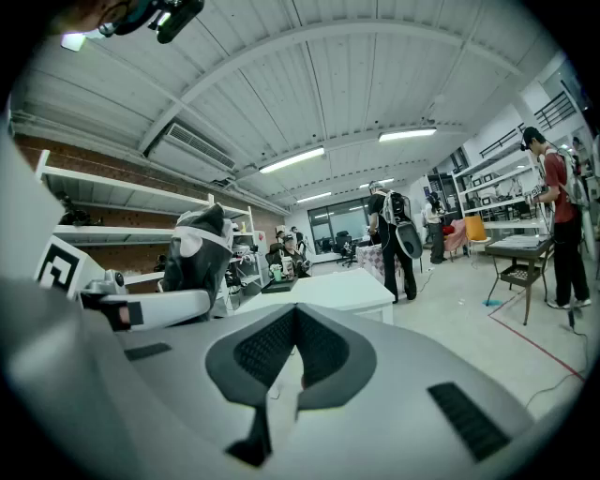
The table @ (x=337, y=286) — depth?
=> It's 2.8 feet away.
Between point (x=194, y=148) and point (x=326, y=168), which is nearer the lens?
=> Point (x=194, y=148) sits closer.
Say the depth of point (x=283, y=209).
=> Approximately 16.6 feet.
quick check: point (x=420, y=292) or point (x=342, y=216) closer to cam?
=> Should be point (x=420, y=292).
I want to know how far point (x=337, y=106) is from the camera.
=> The depth is 5.3 feet.
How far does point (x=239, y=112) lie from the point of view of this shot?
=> Roughly 4.7 feet from the viewpoint.
